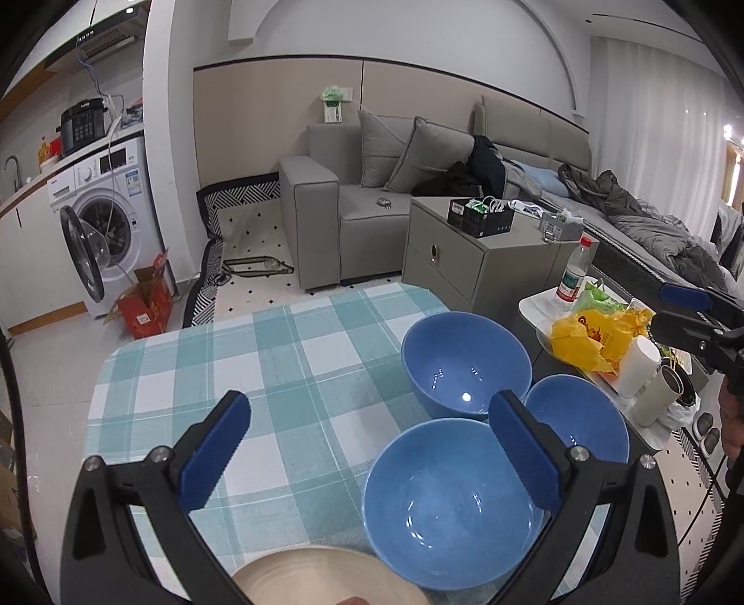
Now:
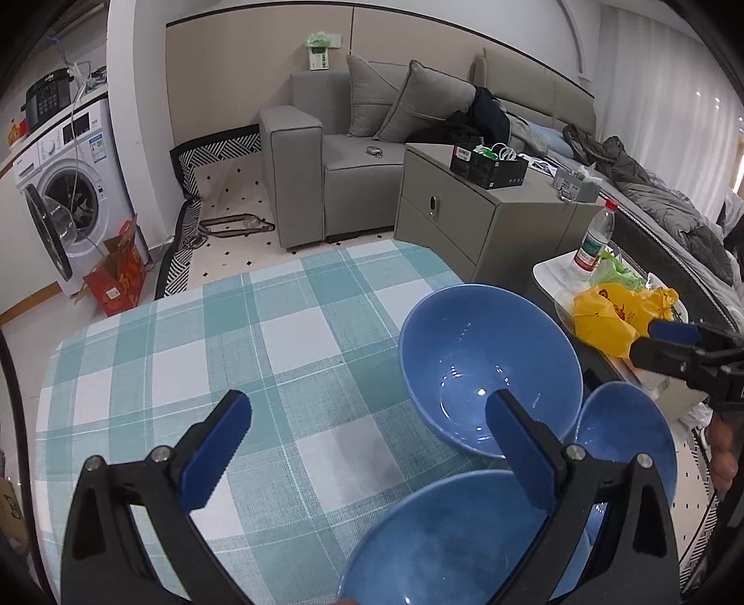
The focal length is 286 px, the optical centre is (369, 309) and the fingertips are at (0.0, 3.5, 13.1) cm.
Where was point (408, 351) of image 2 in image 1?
[408, 352]
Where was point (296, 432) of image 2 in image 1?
[330, 412]
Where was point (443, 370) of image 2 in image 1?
[434, 372]
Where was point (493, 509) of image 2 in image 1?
[469, 453]
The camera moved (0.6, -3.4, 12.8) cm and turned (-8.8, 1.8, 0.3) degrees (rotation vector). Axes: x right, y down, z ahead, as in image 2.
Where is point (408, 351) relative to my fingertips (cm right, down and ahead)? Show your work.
Same point in image 1: (408, 352)
Lens distortion: small
Without the rotation = (408, 352) rotated by (8.8, -1.8, -0.3) degrees = (399, 307)
Disparity in y = 307 - 351 = -44 px
Pixels from centre = 307 - 309 = -2 px
Depth = (focal length · move down - pixels from centre · move ahead) / disparity = (286 · (-3.4) - (-2) · 12.8) / (-44) = (-972.4 - (-25.6)) / (-44) = -946.8 / (-44) = 21.5 cm
Right of the camera = (x - centre x) · depth / focal length = (408 - 369) · 21.5 / 286 = 2.9 cm
Down from the camera = (y - centre y) · depth / focal length = (351 - 309) · 21.5 / 286 = 3.2 cm
Offset = (right, down, depth) - fingertips = (2.9, 3.2, 21.5) - (0.0, 3.5, 13.1) = (2.9, -0.3, 8.4) cm
If I closed now, would that point be between the fingertips? no
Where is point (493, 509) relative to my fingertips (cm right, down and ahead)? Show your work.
Same point in image 1: (469, 453)
Lens distortion: too large to triangulate
Depth ≈ 15.0 cm
Right of the camera ≈ 8.7 cm
Down from the camera ≈ 14.1 cm
Offset = (right, down, depth) - fingertips = (8.7, 14.1, 15.0) - (0.0, 3.5, 13.1) = (8.7, 10.6, 1.9) cm
If I closed now, would that point be between the fingertips? no
